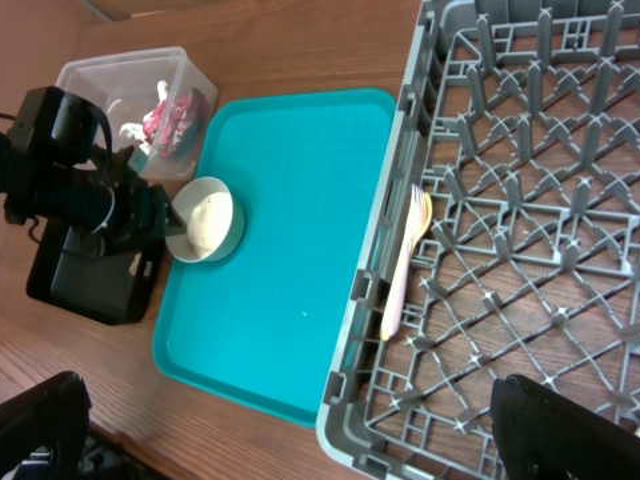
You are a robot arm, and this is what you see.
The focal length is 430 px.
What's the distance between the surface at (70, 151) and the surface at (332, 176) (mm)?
302 millimetres.
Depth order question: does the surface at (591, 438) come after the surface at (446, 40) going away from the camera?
No.
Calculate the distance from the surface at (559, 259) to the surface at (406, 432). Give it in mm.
220 millimetres.
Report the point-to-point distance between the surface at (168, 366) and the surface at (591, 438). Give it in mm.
592 millimetres.
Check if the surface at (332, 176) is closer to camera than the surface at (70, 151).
No.
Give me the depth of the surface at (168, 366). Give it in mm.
585 millimetres.
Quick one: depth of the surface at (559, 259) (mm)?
415 millimetres.
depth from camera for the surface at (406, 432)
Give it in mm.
432 millimetres.
